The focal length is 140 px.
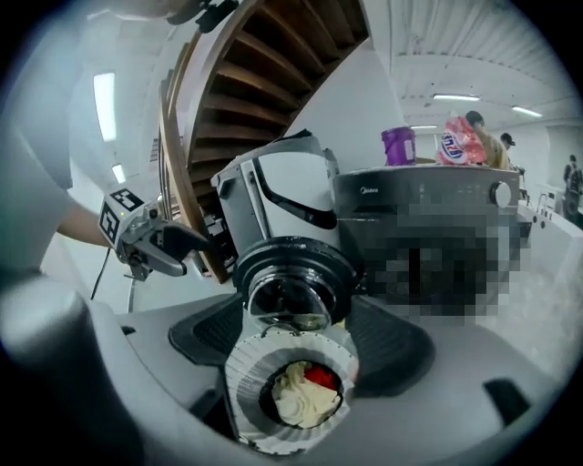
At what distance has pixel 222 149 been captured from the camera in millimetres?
1301

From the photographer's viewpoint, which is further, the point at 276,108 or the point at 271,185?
the point at 276,108

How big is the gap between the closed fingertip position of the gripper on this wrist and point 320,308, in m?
0.330

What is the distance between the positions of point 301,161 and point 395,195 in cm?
42.3

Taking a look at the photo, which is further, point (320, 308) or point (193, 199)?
point (193, 199)

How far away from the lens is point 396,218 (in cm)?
32.5

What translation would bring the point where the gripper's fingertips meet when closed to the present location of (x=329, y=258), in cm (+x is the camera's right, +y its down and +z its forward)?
(10.4, 3.6, 28.6)

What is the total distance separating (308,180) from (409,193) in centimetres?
42.4

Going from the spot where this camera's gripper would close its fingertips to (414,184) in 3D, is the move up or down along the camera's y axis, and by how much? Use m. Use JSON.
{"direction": "up", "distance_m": 0.162}

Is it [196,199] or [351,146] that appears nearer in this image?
[196,199]

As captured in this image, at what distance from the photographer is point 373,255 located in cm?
40.8

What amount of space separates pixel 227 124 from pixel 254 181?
104.8cm

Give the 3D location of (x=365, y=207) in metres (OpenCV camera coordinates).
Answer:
(0.197, -0.061, 0.365)

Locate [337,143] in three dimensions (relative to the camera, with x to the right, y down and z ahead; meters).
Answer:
(0.503, -1.042, 1.493)

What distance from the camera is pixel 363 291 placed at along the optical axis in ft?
1.518

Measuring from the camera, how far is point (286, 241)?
1.319 ft

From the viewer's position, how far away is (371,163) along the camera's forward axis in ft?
4.724

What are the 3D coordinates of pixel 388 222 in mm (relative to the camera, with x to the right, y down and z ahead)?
(256, -17, 342)

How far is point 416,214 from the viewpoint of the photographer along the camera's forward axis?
29.0 cm

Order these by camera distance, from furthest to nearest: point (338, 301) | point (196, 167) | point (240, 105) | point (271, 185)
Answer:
1. point (196, 167)
2. point (240, 105)
3. point (271, 185)
4. point (338, 301)

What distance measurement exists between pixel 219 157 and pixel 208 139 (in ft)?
0.898

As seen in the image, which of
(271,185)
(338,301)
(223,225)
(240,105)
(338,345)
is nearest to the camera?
(338,345)

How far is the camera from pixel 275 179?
0.614 m

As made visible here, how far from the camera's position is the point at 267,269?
0.410 metres

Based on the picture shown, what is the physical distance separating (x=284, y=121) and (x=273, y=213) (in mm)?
1546

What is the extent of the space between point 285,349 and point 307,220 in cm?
54.9

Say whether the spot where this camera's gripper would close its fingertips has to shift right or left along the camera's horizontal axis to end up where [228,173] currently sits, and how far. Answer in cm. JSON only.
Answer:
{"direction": "left", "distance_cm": 35.9}
